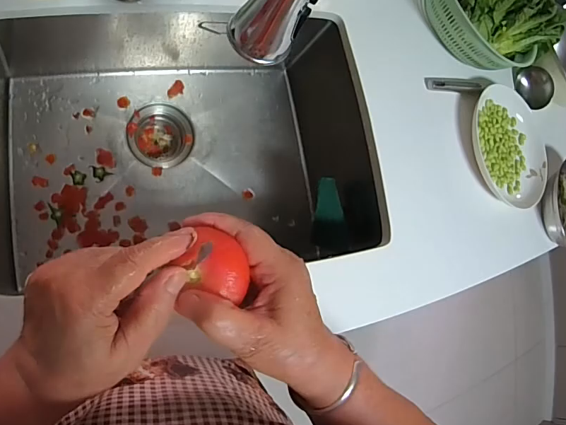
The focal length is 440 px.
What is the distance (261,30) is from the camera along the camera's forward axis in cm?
29.1

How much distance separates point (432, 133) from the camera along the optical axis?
0.706 meters

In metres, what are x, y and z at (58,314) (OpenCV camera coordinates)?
(-0.134, 0.067, 0.237)

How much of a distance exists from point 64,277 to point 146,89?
0.591 meters

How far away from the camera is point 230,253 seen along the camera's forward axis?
0.293 meters

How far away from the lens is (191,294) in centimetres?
28.1

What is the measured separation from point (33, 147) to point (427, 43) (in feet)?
2.440

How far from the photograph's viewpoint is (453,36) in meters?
0.704

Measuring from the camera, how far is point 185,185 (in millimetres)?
766

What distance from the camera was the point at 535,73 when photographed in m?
0.798

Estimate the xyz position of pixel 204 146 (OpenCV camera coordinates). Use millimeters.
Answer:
(-145, -122, 789)

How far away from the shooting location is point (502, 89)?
0.759m

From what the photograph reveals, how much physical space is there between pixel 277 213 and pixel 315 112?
0.206 metres

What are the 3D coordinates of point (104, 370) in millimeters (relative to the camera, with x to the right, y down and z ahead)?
(-108, 104, 248)

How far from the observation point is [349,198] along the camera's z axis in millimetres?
743
